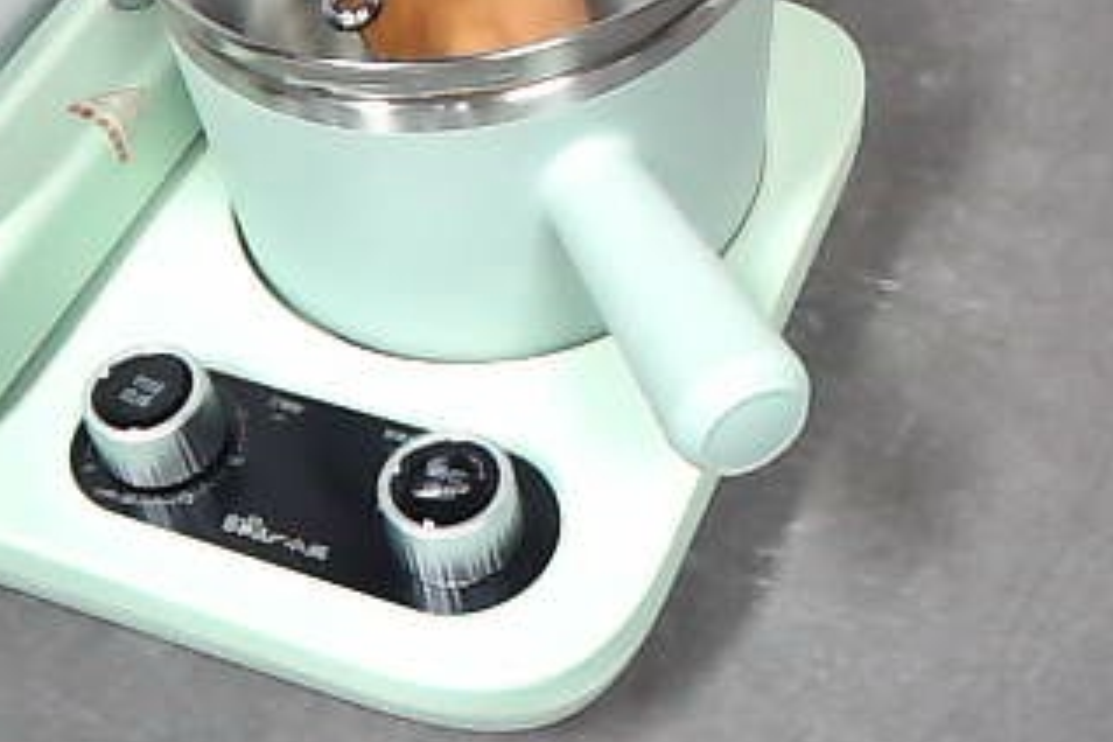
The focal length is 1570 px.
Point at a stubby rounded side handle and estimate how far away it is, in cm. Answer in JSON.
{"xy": [715, 369], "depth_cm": 31.9}
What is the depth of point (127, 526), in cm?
40.0
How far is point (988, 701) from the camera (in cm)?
40.0
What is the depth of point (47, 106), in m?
0.435
